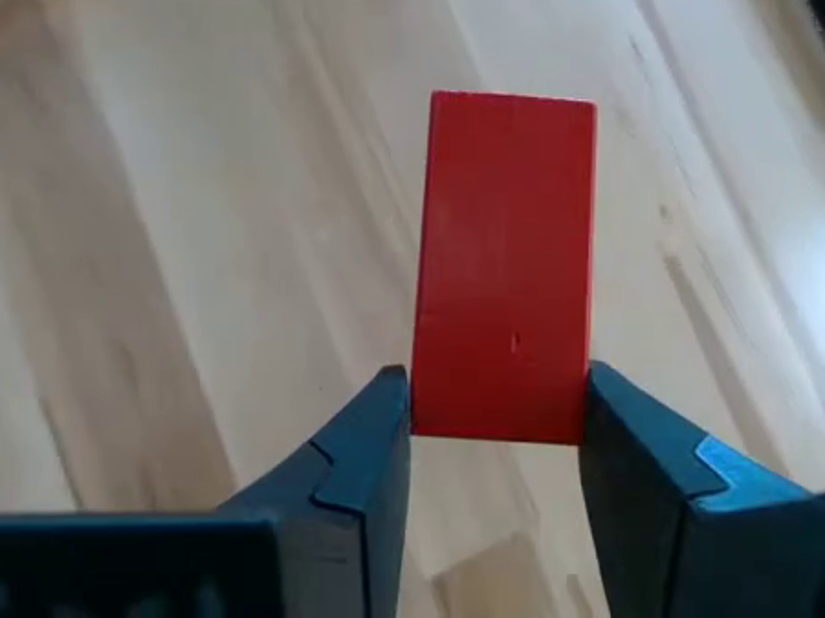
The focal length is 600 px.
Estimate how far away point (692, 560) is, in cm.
6.1
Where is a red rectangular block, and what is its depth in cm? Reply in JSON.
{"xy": [503, 297], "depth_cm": 10.3}
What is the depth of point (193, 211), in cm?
19.9
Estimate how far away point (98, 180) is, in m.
0.193
